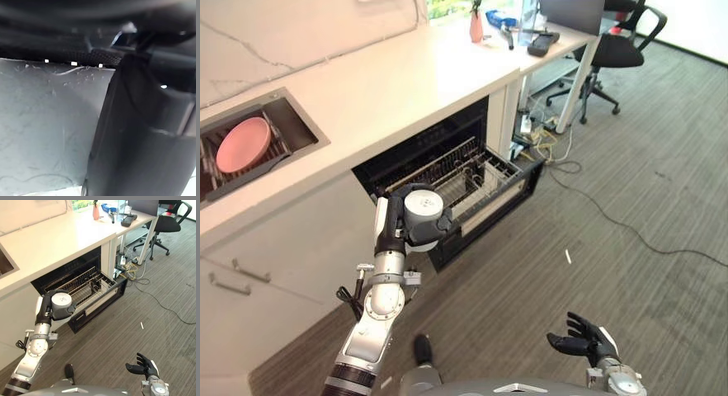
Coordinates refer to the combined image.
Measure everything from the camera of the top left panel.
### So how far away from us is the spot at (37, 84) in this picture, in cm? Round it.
9 cm.

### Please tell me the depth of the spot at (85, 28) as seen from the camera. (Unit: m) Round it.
0.05 m.

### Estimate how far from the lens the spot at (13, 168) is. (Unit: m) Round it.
0.08 m.

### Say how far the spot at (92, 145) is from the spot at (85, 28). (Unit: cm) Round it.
5 cm.

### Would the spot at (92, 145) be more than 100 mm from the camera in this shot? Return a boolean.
False

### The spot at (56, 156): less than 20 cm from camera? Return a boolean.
True

